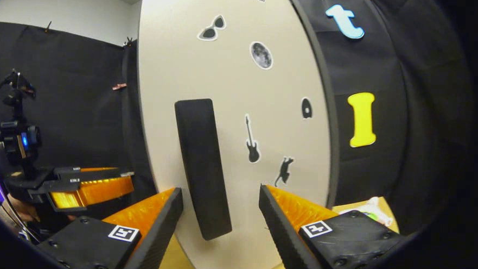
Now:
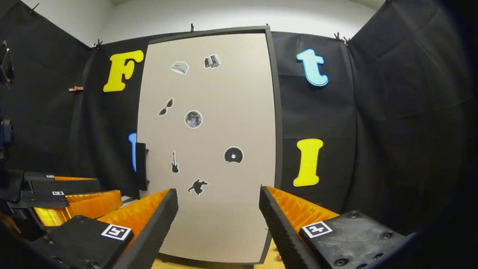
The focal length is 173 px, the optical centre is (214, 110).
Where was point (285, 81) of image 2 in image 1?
[323, 37]
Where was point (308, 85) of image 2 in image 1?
[346, 39]
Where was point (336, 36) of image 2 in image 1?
out of view
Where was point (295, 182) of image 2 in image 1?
[352, 143]
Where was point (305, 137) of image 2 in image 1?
[356, 92]
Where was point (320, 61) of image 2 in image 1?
[350, 14]
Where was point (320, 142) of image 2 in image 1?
[371, 96]
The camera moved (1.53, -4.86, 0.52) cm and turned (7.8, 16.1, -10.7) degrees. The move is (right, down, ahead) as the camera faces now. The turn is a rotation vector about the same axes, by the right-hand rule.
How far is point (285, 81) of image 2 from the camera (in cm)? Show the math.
Same point in image 1: (323, 37)
Lens distortion: too large to triangulate
Estimated depth ≈ 95.8 cm
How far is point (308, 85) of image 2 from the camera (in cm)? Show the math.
Same point in image 1: (346, 39)
Lens distortion: too large to triangulate
Estimated depth ≈ 94.1 cm
